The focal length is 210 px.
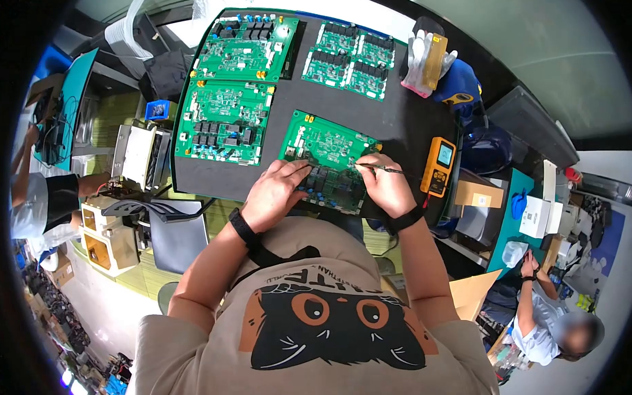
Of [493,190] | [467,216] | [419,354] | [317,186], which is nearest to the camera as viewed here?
[419,354]

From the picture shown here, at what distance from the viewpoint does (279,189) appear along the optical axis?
331mm

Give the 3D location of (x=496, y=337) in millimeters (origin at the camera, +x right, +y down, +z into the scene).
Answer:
(1853, 1476, 1178)

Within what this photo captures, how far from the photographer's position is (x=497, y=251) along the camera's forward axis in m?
0.700

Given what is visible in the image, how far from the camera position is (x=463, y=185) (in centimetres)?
57.2

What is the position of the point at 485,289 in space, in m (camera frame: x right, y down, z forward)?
(0.695, 0.387, 0.595)

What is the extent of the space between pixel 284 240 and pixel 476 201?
2.249 ft

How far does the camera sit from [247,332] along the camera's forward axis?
0.526 feet

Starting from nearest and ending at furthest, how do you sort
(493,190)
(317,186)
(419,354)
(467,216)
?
(419,354)
(317,186)
(493,190)
(467,216)

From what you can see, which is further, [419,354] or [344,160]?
[344,160]

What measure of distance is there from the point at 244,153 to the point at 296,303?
0.315m

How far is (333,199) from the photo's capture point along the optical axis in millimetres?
449

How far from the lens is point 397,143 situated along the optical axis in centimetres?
45.6

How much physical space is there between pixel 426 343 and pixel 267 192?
30.7cm

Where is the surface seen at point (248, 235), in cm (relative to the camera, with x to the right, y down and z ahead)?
(-10.8, 6.0, 32.1)

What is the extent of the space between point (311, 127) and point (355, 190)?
162 millimetres

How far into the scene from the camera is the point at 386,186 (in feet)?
1.082

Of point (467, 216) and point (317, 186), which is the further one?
point (467, 216)

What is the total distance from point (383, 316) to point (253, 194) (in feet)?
0.877

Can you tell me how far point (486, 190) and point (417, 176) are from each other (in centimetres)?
41.8

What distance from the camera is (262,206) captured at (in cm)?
32.5

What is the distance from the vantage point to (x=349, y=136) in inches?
16.81
